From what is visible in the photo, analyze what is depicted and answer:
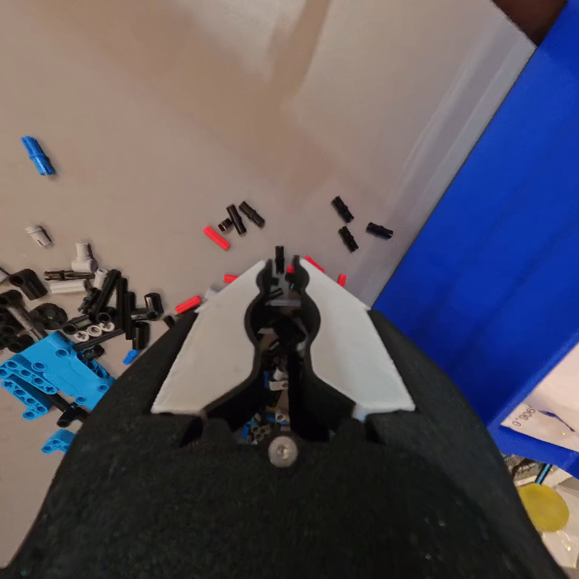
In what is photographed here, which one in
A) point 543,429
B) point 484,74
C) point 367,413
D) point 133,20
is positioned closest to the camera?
point 367,413

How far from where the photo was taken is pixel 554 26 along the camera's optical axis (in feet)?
0.426

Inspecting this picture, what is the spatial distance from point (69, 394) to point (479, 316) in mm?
227

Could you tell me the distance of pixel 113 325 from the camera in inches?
5.97

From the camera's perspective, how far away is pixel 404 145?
5.67 inches

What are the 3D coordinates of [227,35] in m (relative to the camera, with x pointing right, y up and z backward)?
(-0.028, 0.113, -0.113)

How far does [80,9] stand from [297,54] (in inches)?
3.55

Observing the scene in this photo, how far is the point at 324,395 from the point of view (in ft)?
0.227

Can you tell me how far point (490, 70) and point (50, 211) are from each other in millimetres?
239

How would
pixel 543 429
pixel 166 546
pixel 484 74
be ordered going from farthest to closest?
pixel 543 429, pixel 484 74, pixel 166 546

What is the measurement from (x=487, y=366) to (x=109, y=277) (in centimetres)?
17.8

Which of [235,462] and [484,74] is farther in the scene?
[484,74]

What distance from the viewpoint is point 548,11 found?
130mm

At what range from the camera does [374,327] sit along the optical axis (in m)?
0.088

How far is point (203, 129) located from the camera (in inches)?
4.93

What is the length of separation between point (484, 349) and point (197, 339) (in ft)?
0.331

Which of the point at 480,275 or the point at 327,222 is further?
the point at 327,222

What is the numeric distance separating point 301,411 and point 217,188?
0.554 feet

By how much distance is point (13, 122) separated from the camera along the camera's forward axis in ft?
0.367

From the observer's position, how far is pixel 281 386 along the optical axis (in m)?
0.185

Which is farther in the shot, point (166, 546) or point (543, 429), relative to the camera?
point (543, 429)

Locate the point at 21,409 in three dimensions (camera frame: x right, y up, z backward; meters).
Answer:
(-0.175, -0.078, -0.166)

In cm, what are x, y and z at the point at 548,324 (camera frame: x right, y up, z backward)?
(7.9, -1.1, -8.0)
